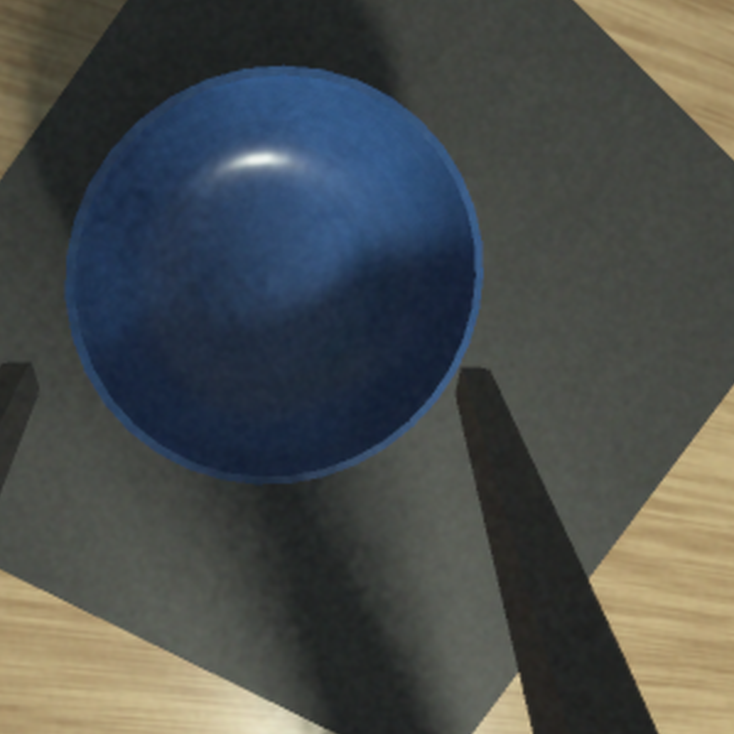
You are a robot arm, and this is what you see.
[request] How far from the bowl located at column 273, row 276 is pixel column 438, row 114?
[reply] Around 0.097 metres, point to point.
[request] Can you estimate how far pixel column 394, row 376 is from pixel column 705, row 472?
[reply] They're about 0.199 metres apart.
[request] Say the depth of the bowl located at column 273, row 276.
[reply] It's about 0.274 metres away.
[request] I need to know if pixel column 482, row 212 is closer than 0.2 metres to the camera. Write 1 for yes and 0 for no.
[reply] 0
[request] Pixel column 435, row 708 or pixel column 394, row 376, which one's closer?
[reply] Pixel column 394, row 376 is the nearer one.
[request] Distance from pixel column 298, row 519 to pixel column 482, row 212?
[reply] roughly 0.160 metres
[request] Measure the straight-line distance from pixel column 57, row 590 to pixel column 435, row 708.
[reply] I'd say 0.198 metres.
